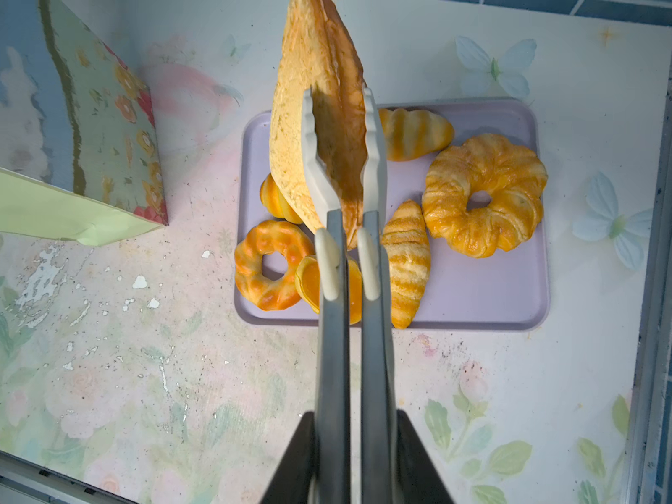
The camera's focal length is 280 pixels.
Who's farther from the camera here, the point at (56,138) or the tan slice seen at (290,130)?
The more distant is the point at (56,138).

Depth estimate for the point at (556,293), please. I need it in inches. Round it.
Around 13 in.

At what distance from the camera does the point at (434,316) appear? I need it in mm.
Maybe 338 mm.

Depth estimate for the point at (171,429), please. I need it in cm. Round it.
Close to 37 cm.

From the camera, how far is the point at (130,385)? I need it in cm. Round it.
Around 39 cm.

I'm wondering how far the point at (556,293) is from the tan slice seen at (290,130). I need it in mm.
It comes to 351 mm.

